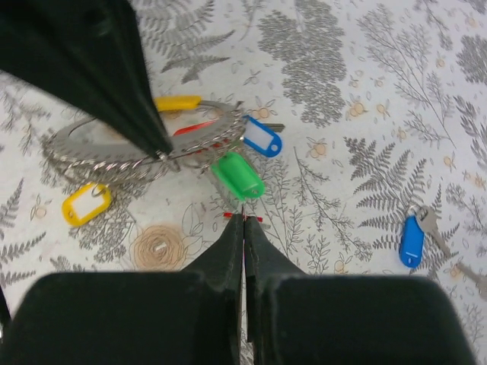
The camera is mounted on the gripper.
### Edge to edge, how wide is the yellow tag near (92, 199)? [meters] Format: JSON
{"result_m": 0.022}

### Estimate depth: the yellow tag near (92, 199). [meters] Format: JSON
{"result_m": 0.215}

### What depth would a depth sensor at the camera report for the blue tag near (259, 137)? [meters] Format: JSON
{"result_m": 0.258}

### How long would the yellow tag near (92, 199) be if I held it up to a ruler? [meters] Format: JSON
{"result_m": 0.038}

